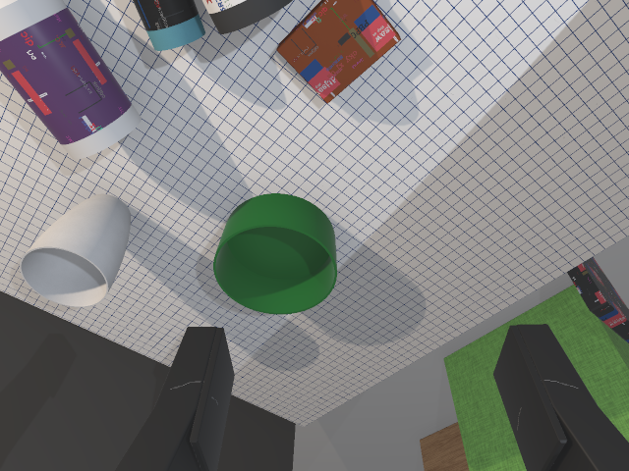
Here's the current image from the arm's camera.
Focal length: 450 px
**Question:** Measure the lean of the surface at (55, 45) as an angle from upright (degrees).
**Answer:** roughly 39°

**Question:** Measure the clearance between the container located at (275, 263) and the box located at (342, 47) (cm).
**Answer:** roughly 11 cm

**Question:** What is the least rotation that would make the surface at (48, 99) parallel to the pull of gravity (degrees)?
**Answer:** roughly 88°

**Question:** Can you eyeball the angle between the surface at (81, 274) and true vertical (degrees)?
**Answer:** roughly 5°

